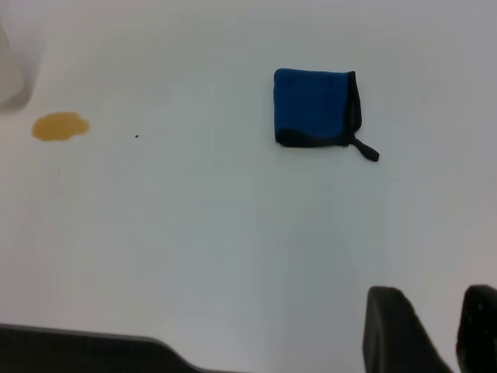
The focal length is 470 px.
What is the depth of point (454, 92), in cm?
63.4
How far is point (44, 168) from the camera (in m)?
0.563
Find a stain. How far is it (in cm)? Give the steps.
Position in the image: (57, 126)
Edges: (32, 127), (89, 124)
Size in pixels = √((89 - 32)² + (127 - 124)²) = 57 px
Real size ≈ 6.9 cm
Distance = focal length × real size / size in pixels = 470 × 6.9 / 57 = 56.9 cm
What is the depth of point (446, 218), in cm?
53.4
